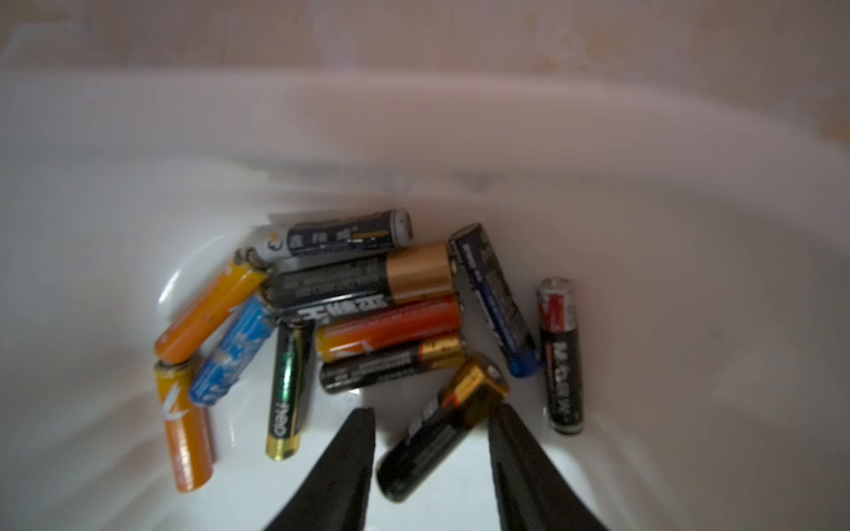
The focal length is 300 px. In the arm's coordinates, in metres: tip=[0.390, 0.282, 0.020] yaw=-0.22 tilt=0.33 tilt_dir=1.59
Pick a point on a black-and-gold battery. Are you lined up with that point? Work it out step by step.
Black-and-gold battery: at (465, 402)
Spot straight below the gripper: (429, 431)
Error right in the picture ≈ 0.011 m
Error up in the picture ≈ 0.013 m
Picture right, in the arm's axes = (cos(yaw), sin(yaw)) = (cos(-0.22), sin(-0.22)) = (0.976, -0.218)
Picture up, in the arm's axes = (-sin(yaw), cos(yaw)) = (0.218, 0.976)
Move = error right × picture right + error up × picture up = 0.011 × (0.976, -0.218) + 0.013 × (0.218, 0.976) = (0.014, 0.010) m
Goal = tip + move = (0.390, 0.282) + (0.014, 0.010) = (0.404, 0.292) m
Distance to move = √(0.014² + 0.010²) = 0.017 m
Lined up (within 0.02 m)? 0.017 < 0.02, so yes
